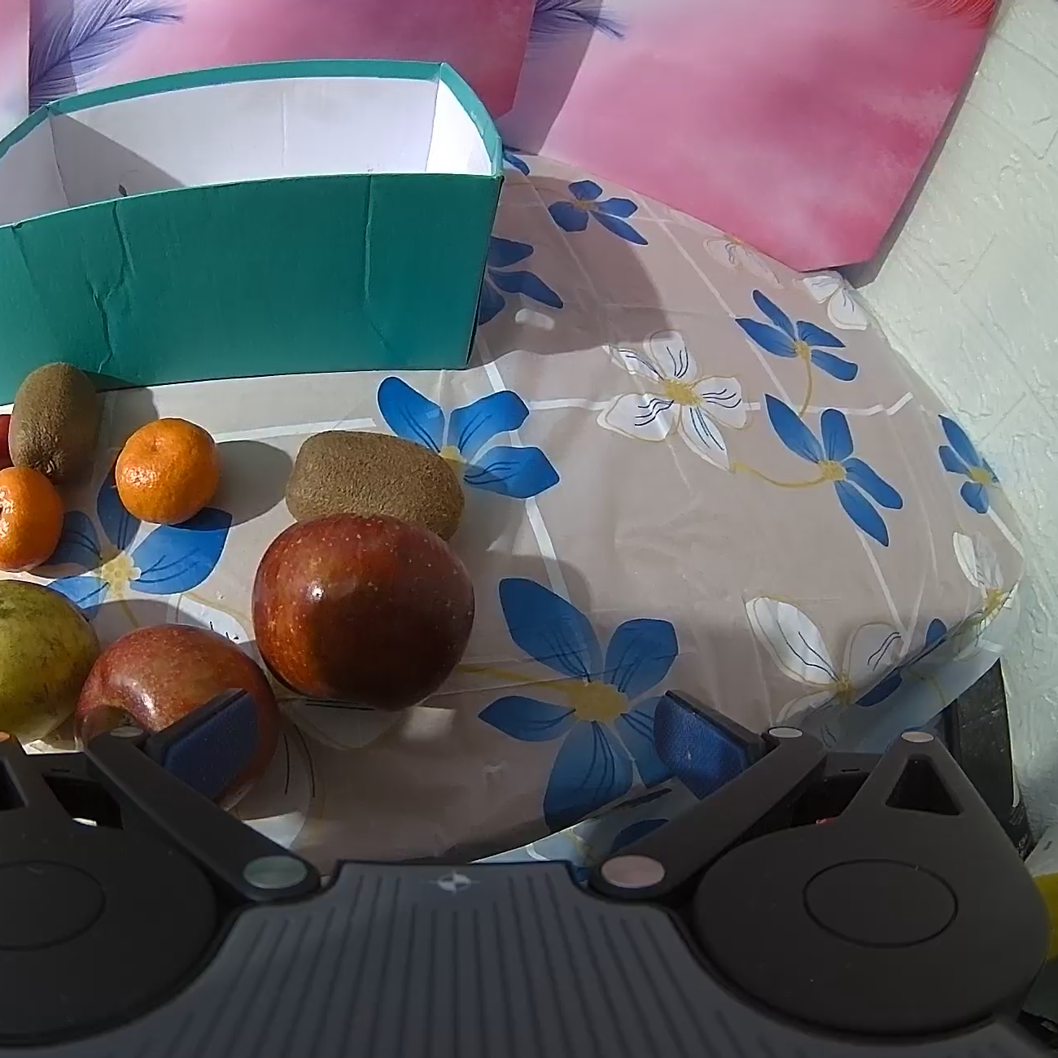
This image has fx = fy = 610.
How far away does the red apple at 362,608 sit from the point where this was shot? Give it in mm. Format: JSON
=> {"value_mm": 163}
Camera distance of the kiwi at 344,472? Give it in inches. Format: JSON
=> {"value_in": 8.6}
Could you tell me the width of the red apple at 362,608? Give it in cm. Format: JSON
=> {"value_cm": 6.7}
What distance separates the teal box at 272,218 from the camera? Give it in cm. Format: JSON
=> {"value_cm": 19.9}
